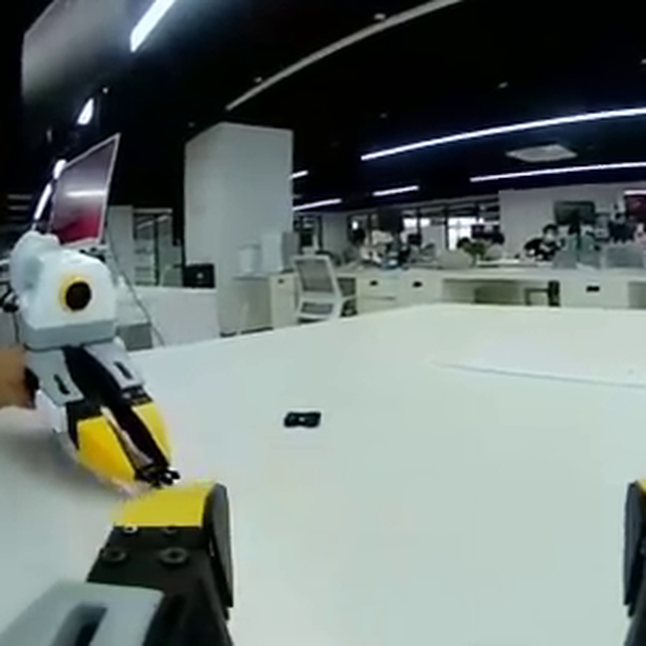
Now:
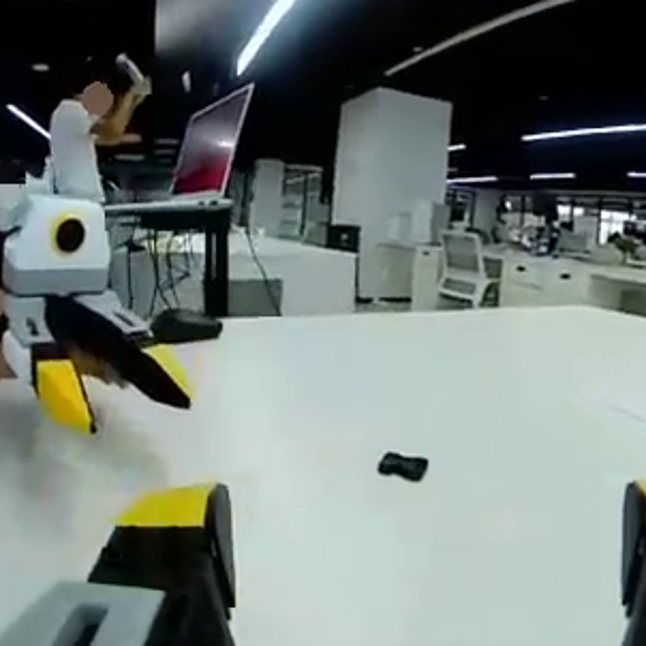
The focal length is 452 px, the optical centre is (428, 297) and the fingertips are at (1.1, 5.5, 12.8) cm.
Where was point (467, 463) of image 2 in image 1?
[378, 437]
